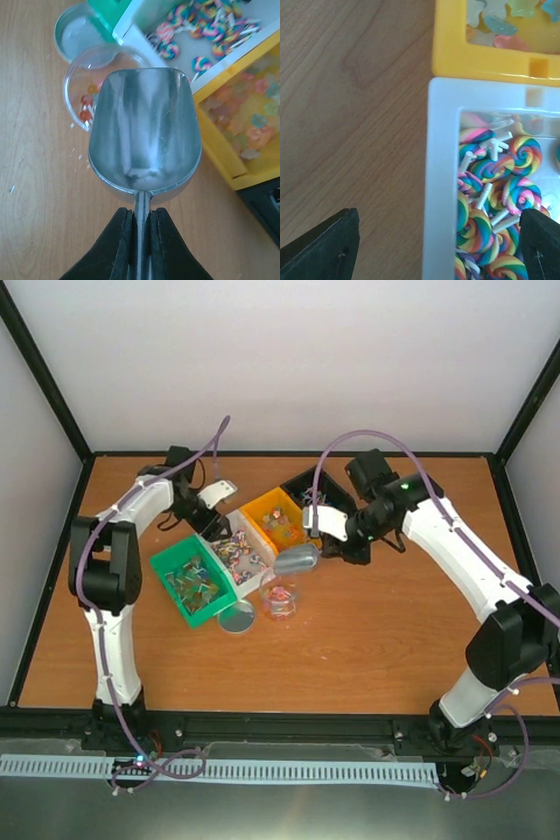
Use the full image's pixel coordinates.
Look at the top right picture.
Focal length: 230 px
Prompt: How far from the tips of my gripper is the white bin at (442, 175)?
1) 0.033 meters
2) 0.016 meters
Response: 1) 0.033 meters

